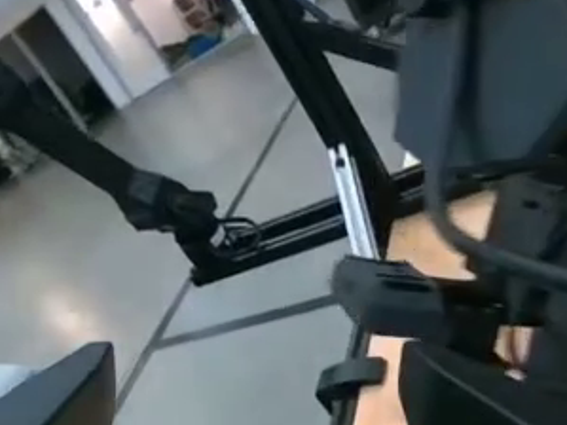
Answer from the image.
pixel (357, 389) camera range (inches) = 19.9
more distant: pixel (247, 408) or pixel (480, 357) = pixel (247, 408)
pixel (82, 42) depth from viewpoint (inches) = 206.8
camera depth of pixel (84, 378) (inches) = 3.3
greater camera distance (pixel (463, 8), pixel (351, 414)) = pixel (351, 414)
